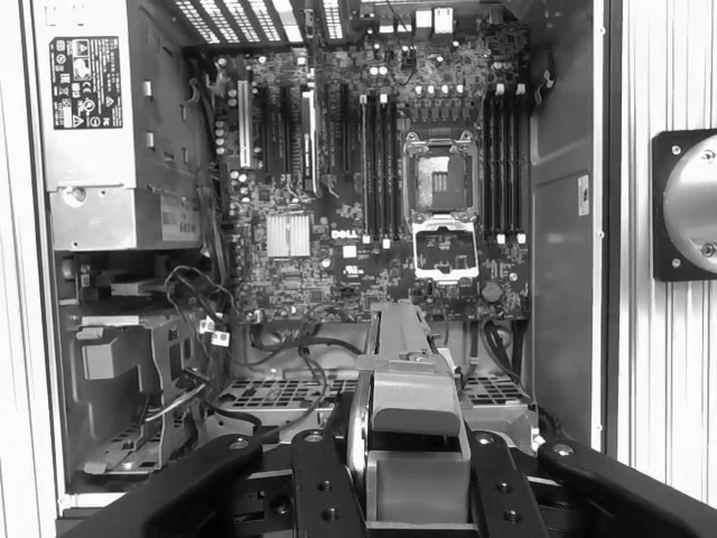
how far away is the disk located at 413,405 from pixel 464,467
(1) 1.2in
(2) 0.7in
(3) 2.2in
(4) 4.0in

(2) 0.7in

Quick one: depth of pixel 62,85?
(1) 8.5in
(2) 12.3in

(2) 12.3in

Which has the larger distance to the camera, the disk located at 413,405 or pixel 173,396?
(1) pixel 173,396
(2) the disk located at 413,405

(1) pixel 173,396

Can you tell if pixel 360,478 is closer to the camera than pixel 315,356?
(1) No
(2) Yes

(2) Yes

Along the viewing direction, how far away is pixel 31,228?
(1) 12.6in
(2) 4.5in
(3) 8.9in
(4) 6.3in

(1) 12.6in

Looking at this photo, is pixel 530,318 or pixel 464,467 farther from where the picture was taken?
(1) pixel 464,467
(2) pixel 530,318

(2) pixel 530,318

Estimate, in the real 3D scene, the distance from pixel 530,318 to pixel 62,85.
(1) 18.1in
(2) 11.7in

(1) 18.1in

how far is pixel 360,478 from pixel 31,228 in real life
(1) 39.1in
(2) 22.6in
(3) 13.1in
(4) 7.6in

(3) 13.1in

